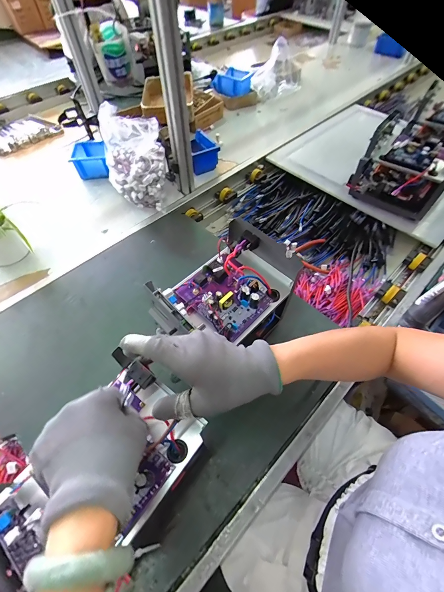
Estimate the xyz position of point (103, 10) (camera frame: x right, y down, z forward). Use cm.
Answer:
(-55.1, -132.6, 128.8)

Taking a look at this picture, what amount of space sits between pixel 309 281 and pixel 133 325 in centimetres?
45.9

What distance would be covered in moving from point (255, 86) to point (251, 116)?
150 mm

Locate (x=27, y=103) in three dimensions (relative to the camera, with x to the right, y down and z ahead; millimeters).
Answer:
(-900, -890, 1281)

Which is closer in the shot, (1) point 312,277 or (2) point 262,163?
(1) point 312,277

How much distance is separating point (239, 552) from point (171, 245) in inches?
25.01

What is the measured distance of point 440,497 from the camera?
0.23m

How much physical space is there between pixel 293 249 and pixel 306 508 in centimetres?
57.6

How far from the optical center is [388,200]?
0.78 m

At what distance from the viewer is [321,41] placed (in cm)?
169.9

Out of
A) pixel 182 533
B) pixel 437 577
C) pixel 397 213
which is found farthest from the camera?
pixel 397 213

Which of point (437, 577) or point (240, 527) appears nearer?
point (437, 577)

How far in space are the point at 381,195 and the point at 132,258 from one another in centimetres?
72.5

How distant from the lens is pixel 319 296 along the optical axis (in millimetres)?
689

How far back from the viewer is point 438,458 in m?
0.24

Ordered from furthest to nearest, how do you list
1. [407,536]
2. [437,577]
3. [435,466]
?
[435,466], [407,536], [437,577]

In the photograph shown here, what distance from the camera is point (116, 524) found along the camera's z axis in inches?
8.00

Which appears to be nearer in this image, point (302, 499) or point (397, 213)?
point (302, 499)

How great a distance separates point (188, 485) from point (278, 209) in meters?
0.73

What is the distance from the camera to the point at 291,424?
526 millimetres

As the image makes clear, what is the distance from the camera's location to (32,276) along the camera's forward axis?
0.66 metres

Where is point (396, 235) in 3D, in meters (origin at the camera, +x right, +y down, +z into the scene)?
(0.494, -0.172, 0.785)

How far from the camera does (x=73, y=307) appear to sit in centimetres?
60.4
